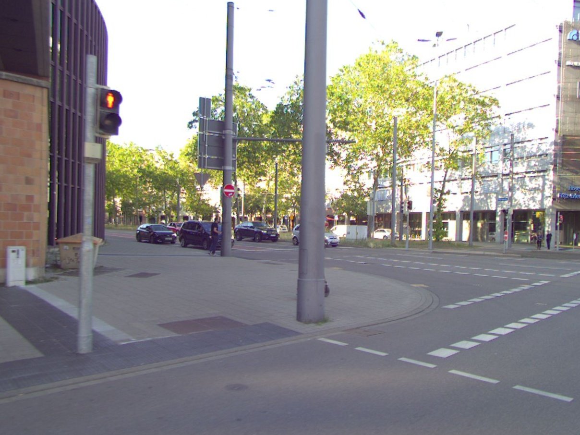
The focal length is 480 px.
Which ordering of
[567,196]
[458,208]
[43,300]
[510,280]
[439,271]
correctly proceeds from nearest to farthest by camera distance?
[43,300] → [510,280] → [439,271] → [567,196] → [458,208]

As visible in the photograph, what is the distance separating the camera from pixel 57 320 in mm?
7105

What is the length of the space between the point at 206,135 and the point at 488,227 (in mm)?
46353

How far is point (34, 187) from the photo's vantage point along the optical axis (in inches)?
425

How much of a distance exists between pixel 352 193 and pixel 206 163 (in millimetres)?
51660

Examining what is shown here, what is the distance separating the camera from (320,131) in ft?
26.4

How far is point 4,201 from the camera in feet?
34.0

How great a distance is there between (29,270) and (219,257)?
9963mm

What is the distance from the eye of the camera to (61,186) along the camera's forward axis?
19.9 m

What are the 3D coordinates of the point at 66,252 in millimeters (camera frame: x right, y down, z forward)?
(-6446, 966, 13563)

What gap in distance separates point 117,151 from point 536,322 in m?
68.8

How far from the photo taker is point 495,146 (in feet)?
182

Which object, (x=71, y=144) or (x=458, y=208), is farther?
(x=458, y=208)

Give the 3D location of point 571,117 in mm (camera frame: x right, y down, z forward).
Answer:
(27419, -9327, 47656)

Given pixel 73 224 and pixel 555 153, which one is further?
pixel 555 153

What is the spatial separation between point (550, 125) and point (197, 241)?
39.7m

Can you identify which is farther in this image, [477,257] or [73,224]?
[477,257]

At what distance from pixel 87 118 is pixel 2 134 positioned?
6004 millimetres

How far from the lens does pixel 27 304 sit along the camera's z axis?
8154 mm

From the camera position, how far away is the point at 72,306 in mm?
8213

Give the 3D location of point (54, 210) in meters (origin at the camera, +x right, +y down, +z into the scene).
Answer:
(-9.65, -0.27, 19.33)

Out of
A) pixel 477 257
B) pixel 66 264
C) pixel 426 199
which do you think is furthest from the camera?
pixel 426 199

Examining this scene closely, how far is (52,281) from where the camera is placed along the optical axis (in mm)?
10850
